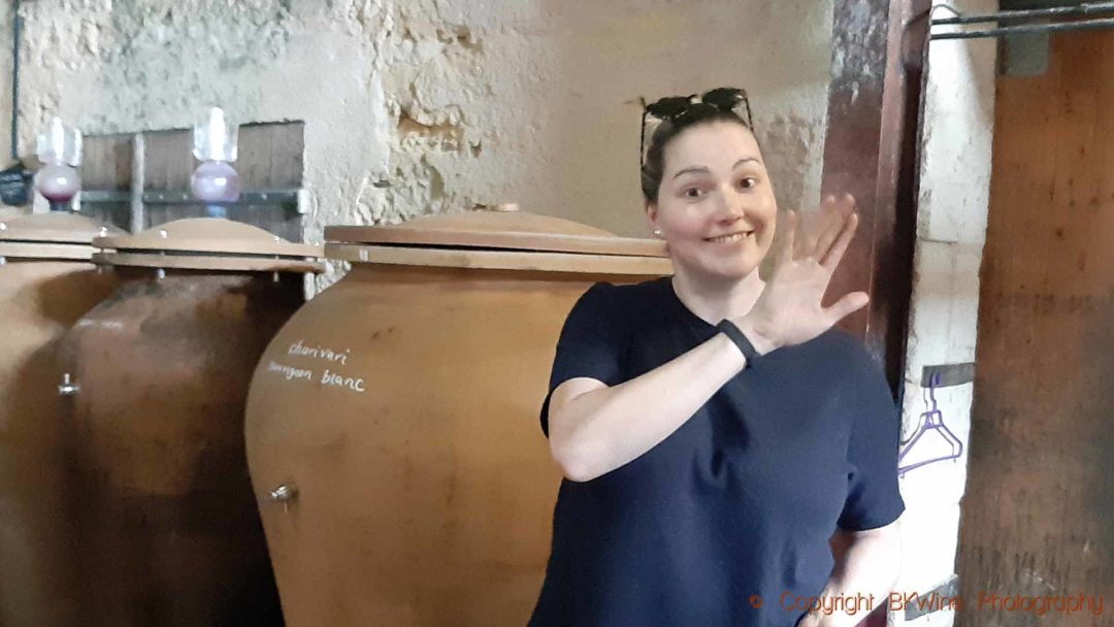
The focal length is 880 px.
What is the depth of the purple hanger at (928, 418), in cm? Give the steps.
Endpoints: (932, 372), (932, 463)
Actual size ≈ 15.3 cm
Apparent size = 463 - 372 = 91 px
Distance = focal length · actual size / apparent size = 880 · 15.3 / 91 = 148.0 cm
